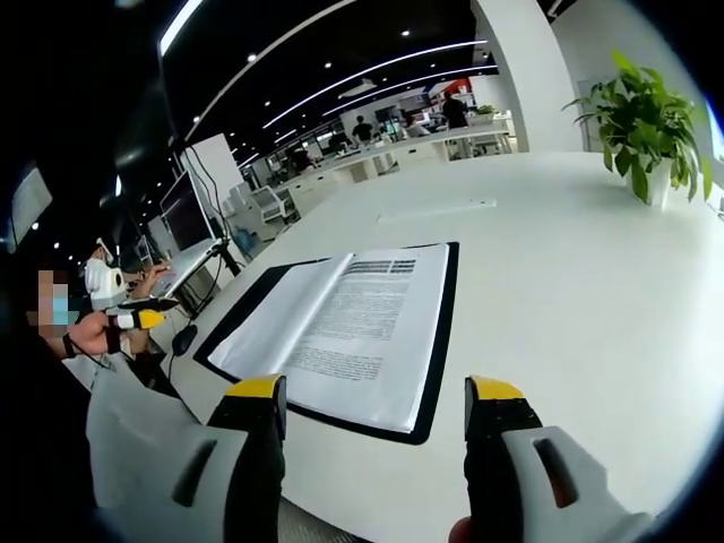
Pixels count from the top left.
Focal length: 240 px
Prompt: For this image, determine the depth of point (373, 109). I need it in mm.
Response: About 4671 mm from the camera.

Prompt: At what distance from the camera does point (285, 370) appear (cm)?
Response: 26.8 cm.

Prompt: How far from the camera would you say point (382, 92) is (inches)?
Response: It's 183.9 in away.

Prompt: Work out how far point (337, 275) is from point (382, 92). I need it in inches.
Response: 247.6 in or so.

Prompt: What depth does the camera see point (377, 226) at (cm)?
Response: It's 56.6 cm away.

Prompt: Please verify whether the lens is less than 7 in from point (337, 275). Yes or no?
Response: No

